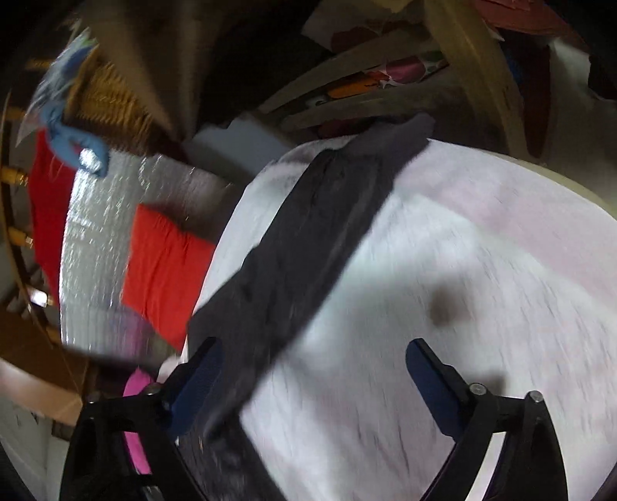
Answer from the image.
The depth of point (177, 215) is 714 millimetres.
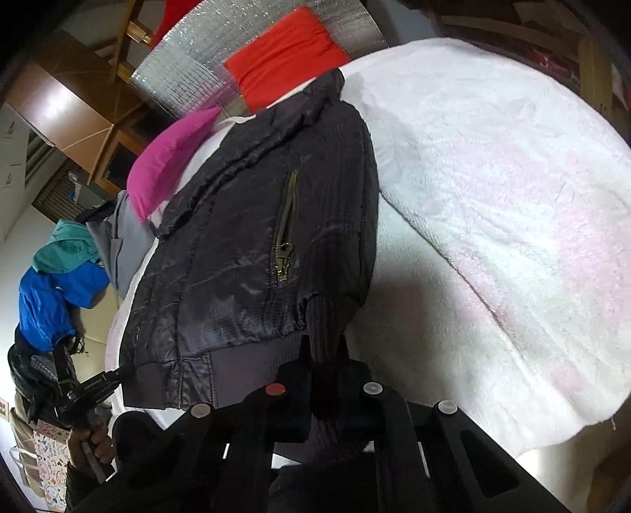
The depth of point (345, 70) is 429 millimetres.
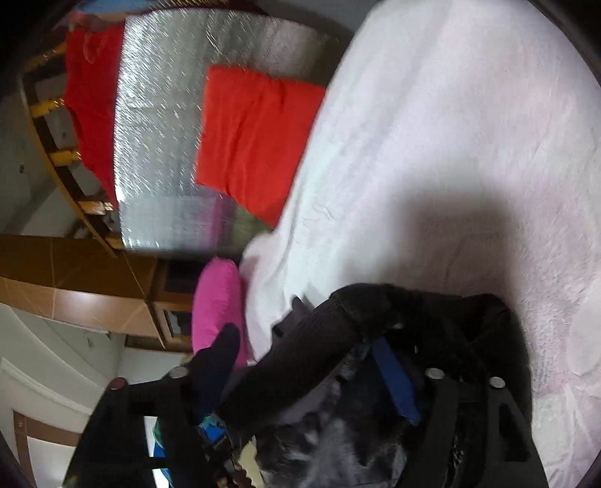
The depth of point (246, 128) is 463 millimetres.
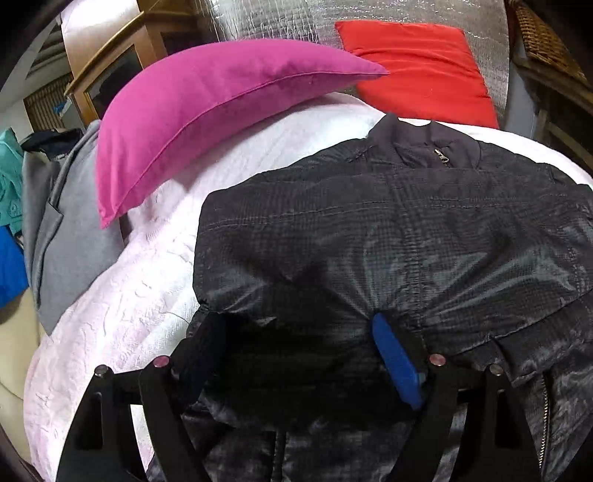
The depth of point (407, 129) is 290 millimetres.
